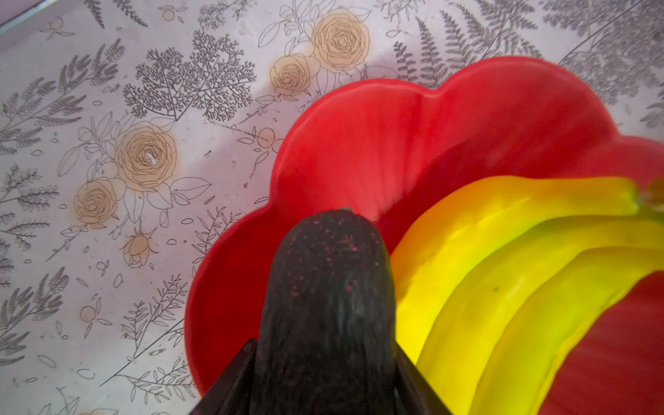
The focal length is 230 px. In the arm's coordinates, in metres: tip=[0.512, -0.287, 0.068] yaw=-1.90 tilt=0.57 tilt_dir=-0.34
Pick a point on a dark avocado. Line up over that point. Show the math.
Dark avocado: at (327, 287)
Going straight down, the gripper lands at: (323, 347)
Error right in the image ≈ 0.001 m
Error up in the image ≈ 0.028 m
Image right, in the arm's axes = (cos(yaw), sin(yaw)) = (cos(-1.90), sin(-1.90)) = (-0.323, -0.946)
Image up, in the arm's axes = (-sin(yaw), cos(yaw)) = (0.946, -0.323)
Move = error right × image right + error up × image up = 0.001 × (-0.323, -0.946) + 0.028 × (0.946, -0.323) = (0.026, -0.010) m
New position = tip + move = (0.512, -0.287) + (0.026, -0.010) = (0.538, -0.297) m
Distance to move = √(0.026² + (-0.010)²) = 0.028 m
Lined up already (within 0.02 m)? 0.028 ≥ 0.02, so no
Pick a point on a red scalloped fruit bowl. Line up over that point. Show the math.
Red scalloped fruit bowl: at (395, 144)
Going straight down, the gripper lands at: (323, 347)
Error right in the image ≈ 0.039 m
Error up in the image ≈ 0.087 m
Image right, in the arm's axes = (cos(yaw), sin(yaw)) = (cos(-1.90), sin(-1.90)) = (-0.323, -0.946)
Image up, in the arm's axes = (-sin(yaw), cos(yaw)) = (0.946, -0.323)
Move = error right × image right + error up × image up = 0.039 × (-0.323, -0.946) + 0.087 × (0.946, -0.323) = (0.070, -0.065) m
New position = tip + move = (0.512, -0.287) + (0.070, -0.065) = (0.582, -0.352) m
Distance to move = √(0.070² + (-0.065)²) = 0.096 m
Lined up already (within 0.02 m)? 0.096 ≥ 0.02, so no
